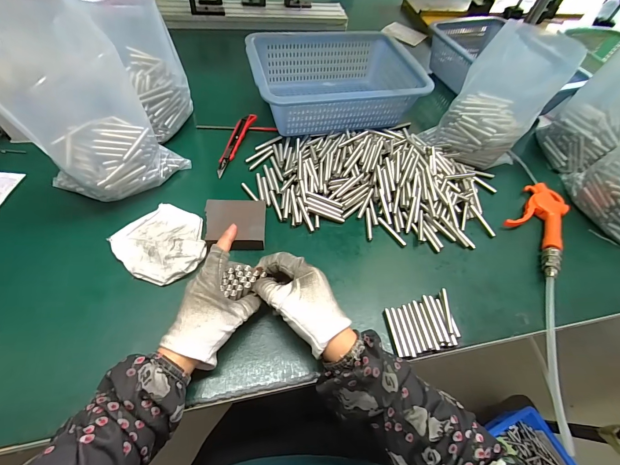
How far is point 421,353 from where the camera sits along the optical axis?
0.35 metres

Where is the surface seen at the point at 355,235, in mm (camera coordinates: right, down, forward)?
(68, 4, 445)

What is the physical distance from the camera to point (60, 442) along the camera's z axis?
23.3cm

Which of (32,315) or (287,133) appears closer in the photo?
(32,315)

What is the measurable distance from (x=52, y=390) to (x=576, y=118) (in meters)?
0.88

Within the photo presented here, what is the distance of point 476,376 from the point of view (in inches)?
42.48

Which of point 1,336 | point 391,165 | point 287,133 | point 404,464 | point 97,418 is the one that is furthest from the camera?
point 287,133

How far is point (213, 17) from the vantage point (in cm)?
77.3

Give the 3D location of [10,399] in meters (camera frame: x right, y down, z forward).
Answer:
(-0.312, 0.174, 0.316)

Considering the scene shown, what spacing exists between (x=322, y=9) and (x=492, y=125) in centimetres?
66.5

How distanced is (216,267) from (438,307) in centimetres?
27.3

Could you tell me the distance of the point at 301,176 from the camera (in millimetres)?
476

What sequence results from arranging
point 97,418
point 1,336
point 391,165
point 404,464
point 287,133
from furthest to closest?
point 287,133, point 391,165, point 1,336, point 404,464, point 97,418

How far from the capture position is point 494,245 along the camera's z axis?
459 millimetres

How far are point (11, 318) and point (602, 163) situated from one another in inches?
34.00

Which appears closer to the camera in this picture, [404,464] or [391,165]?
[404,464]

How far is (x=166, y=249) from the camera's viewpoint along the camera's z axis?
0.38m

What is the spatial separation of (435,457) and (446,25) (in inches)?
32.40

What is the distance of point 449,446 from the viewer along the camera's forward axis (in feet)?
0.85

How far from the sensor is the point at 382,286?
1.315ft

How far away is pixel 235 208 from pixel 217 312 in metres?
0.17

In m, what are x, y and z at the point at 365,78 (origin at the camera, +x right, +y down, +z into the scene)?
(0.125, -0.349, 0.682)

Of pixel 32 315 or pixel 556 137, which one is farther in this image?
pixel 556 137
